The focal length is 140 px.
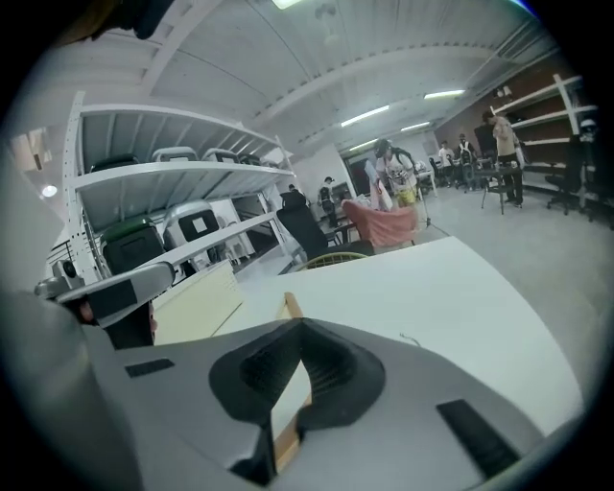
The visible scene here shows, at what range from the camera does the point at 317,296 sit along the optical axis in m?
0.32

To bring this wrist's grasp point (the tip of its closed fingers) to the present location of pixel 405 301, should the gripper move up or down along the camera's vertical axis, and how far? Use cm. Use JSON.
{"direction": "down", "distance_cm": 3.4}

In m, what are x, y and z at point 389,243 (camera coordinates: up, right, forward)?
(0.058, 0.927, 1.400)

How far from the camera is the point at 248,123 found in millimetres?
2006

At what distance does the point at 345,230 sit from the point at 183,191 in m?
1.42

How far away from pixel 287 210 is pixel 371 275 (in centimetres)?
96.2

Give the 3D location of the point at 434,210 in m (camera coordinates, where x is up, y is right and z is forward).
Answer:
(0.780, 2.700, 2.288)

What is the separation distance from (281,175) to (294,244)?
2.626ft

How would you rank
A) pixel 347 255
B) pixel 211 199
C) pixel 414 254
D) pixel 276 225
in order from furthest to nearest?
pixel 276 225, pixel 211 199, pixel 347 255, pixel 414 254

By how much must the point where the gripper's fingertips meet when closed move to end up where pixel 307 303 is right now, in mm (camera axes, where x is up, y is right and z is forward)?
(-70, 19, 203)

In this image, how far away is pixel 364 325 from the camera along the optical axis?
0.651ft

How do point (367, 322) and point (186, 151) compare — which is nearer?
point (367, 322)

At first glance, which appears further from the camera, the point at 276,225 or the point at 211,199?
the point at 276,225

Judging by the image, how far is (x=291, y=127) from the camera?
105.36 inches

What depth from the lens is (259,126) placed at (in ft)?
6.66

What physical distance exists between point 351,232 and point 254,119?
2.73m

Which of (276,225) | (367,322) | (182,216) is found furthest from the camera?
(276,225)

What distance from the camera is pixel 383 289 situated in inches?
9.74

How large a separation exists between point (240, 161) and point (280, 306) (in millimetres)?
1274

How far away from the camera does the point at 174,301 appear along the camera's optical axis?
0.24 meters

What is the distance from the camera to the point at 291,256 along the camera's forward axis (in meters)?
1.22

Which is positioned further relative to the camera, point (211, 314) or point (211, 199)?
point (211, 199)

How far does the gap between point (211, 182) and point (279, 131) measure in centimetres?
278.8

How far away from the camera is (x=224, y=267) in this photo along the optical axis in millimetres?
390

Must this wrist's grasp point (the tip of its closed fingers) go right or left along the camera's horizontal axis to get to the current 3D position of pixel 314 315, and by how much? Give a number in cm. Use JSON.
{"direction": "right", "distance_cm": 3.1}

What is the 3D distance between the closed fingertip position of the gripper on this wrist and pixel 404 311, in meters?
0.19

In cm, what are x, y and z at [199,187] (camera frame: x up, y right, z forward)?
(46.5, -78.1, 91.0)
